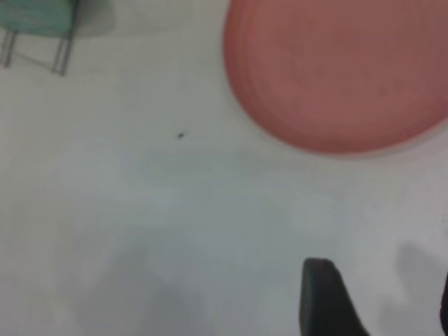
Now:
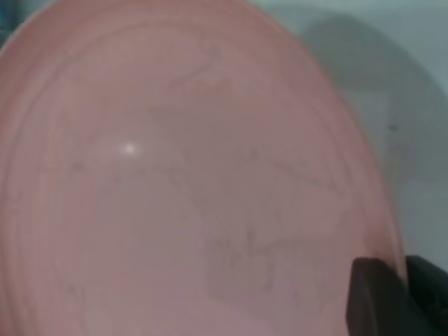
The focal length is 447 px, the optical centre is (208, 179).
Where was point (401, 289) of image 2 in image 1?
on the gripper
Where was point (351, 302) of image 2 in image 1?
on the gripper
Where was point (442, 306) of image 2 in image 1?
on the gripper
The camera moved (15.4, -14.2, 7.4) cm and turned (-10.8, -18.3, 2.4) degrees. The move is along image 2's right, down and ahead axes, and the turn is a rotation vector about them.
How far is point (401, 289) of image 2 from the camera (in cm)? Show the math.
In image 1: it moves with the camera, so can't triangulate
Depth by eye ≈ 10.5 cm
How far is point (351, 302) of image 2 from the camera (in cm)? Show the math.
In image 1: it moves with the camera, so can't triangulate
Depth by eye ≈ 12.2 cm
